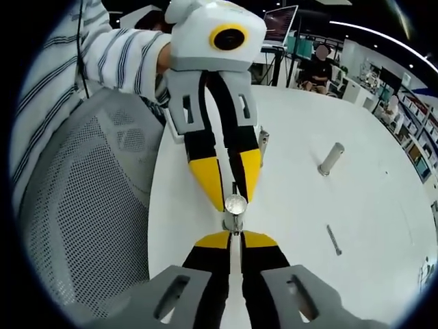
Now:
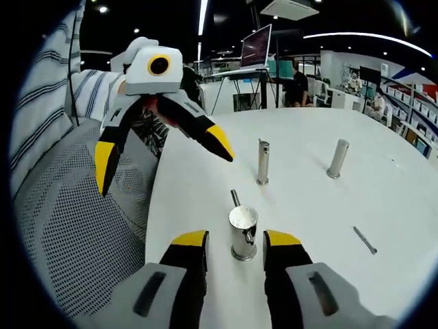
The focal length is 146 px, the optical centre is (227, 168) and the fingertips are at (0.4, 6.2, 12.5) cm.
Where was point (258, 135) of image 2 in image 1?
[262, 117]
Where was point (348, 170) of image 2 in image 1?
[340, 170]
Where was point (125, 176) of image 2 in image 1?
[127, 137]
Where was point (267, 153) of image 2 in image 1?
[265, 143]
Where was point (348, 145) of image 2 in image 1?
[342, 150]
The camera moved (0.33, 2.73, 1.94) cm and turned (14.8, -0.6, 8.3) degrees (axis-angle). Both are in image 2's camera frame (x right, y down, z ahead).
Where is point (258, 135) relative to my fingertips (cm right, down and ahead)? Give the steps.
In image 1: (262, 117)
Lens distortion: too large to triangulate
Depth by eye ≈ 34.4 cm
Right of the camera ≈ 7.5 cm
Down from the camera ≈ -8.0 cm
Offset = (right, down, depth) - fingertips = (7.5, -8.0, 34.4) - (0.4, 6.2, 12.5) = (7.1, -14.2, 21.9) cm
Would closing now pinch that exact spot? no
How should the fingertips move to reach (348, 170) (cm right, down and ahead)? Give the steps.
In image 1: (340, 170)
Lens distortion: too large to triangulate
Depth by eye ≈ 20.7 cm
Right of the camera ≈ 23.1 cm
Down from the camera ≈ 0.4 cm
Offset = (right, down, depth) - fingertips = (23.1, 0.4, 20.7) - (0.4, 6.2, 12.5) = (22.7, -5.8, 8.2) cm
Would closing now pinch that exact spot? no
